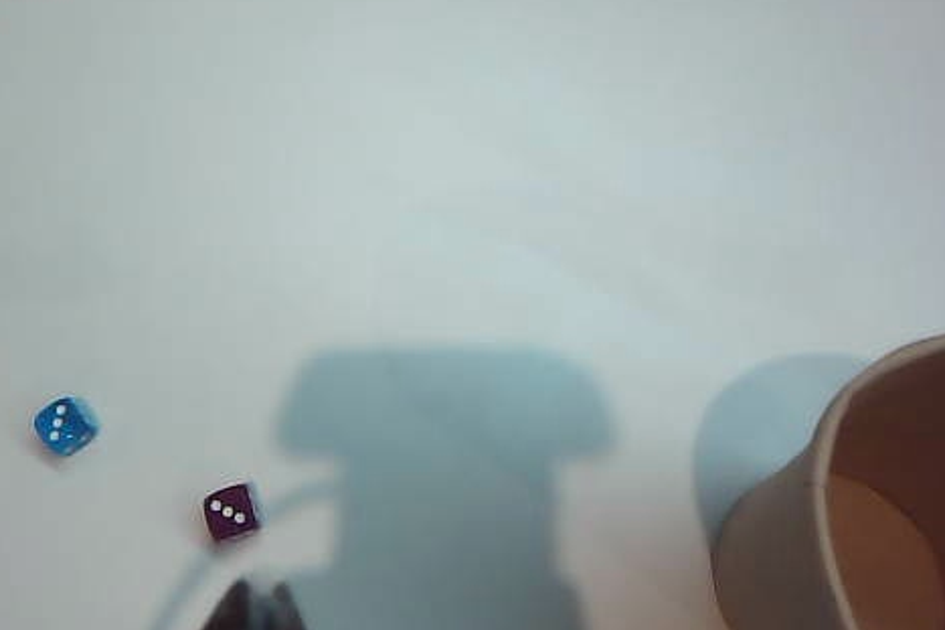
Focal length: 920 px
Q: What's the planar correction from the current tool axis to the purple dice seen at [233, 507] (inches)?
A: Left by 0.9 inches, down by 4.0 inches
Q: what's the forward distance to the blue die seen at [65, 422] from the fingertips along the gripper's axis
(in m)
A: 0.120 metres
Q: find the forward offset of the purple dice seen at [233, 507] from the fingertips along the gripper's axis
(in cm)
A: 10.0 centimetres
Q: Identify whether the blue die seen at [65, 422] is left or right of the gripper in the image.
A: Left
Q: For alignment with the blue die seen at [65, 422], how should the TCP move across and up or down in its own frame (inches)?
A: Left by 2.7 inches, down by 3.6 inches
